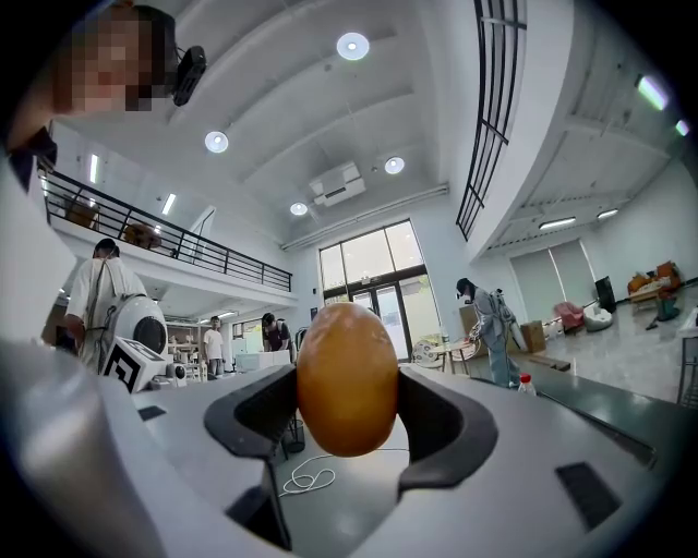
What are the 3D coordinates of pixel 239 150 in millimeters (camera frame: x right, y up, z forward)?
(-2789, 3416, 3038)

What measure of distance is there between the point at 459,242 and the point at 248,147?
6.130 m

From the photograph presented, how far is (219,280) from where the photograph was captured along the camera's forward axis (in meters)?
3.387

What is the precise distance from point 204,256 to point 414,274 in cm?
574.1

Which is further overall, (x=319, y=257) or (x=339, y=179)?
(x=319, y=257)

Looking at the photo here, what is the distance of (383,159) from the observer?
3984 millimetres

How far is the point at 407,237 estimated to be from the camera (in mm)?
4843

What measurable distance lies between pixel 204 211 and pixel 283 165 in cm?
292.9

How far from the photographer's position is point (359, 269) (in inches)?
208.63

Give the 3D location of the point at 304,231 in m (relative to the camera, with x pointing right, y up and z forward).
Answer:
(-1.650, 1.993, 5.878)

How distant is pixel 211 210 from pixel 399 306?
6.313m

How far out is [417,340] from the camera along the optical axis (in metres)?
4.271

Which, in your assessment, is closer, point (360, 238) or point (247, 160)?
point (247, 160)

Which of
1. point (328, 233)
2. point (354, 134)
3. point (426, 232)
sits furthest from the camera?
point (328, 233)

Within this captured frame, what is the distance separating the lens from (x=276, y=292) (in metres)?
4.831

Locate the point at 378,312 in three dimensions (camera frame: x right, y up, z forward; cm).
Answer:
(90.7, -83.2, 490.4)

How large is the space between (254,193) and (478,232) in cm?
611.9

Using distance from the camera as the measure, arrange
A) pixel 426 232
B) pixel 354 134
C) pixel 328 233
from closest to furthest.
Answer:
1. pixel 354 134
2. pixel 426 232
3. pixel 328 233

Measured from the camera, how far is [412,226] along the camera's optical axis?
15.317 feet

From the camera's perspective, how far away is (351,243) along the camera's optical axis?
5.587 metres

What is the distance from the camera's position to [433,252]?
428.6 cm

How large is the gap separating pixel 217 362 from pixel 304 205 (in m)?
4.591
